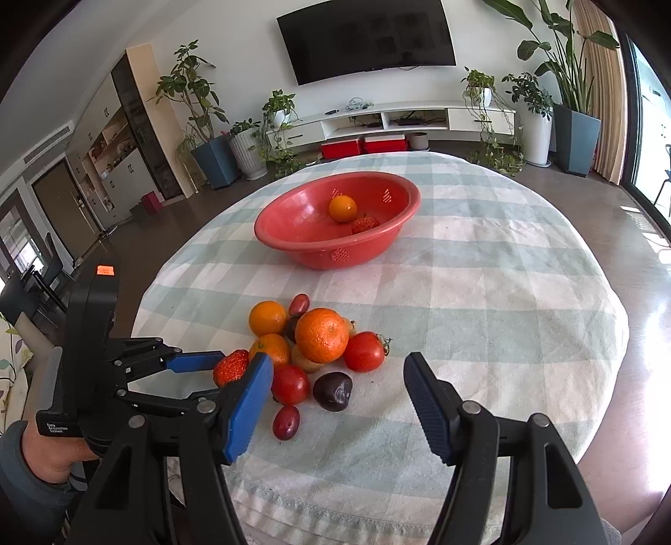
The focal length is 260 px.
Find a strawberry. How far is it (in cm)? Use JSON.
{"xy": [231, 367], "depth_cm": 19.4}
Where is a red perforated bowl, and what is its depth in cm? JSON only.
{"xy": [297, 224], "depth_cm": 34.7}
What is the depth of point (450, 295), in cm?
22.5
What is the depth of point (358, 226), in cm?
28.9
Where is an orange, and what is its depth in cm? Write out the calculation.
Pixel: (322, 332)
Edge pixels: (322, 308), (322, 363)
Apparent span = 363 - 308 = 55 px
True span: about 3.9 cm
Depth = focal length * true span / apparent span = 260 * 3.9 / 55 = 18.4 cm
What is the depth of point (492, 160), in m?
1.374
